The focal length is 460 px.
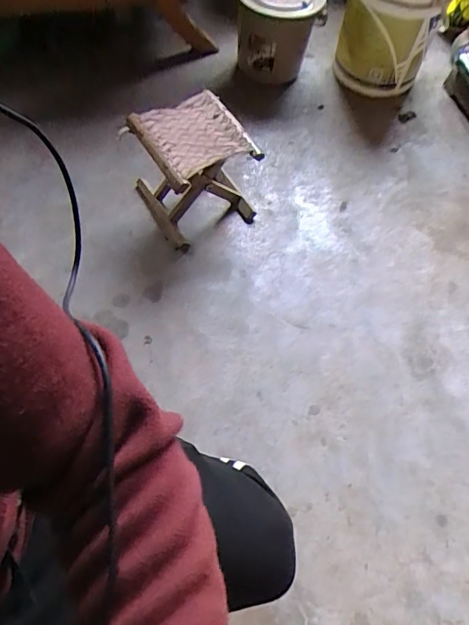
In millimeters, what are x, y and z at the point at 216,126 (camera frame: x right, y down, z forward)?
(-41, -412, 1019)

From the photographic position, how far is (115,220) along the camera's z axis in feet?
3.760

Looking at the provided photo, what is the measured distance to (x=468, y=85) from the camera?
1313 mm

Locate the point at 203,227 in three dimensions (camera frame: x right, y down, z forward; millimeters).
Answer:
(-79, -213, 1156)

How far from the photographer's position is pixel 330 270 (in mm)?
1099

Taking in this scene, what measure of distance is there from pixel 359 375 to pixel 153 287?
1.660 feet

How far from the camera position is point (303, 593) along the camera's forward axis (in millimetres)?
781

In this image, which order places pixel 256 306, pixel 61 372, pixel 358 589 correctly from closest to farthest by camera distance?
pixel 61 372 → pixel 358 589 → pixel 256 306

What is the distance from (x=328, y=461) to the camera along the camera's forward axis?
895mm

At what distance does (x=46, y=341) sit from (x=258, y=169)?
3.495 ft

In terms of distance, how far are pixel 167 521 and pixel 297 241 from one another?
3.033 feet

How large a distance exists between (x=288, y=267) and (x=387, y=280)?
0.774 ft

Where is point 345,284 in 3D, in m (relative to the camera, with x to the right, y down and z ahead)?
(0.259, -0.065, 1.072)

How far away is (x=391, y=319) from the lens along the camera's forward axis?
1.042 meters

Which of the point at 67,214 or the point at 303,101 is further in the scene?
the point at 303,101

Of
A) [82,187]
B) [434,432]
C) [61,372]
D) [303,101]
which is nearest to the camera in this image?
[61,372]

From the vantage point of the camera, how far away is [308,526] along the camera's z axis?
84.0cm

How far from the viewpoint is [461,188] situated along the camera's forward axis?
1.251 metres

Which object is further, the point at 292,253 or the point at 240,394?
the point at 292,253

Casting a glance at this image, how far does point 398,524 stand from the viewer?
84.3 cm

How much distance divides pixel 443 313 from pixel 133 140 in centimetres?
85.9

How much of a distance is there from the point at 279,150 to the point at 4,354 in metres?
1.150

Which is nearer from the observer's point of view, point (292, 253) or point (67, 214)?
point (292, 253)
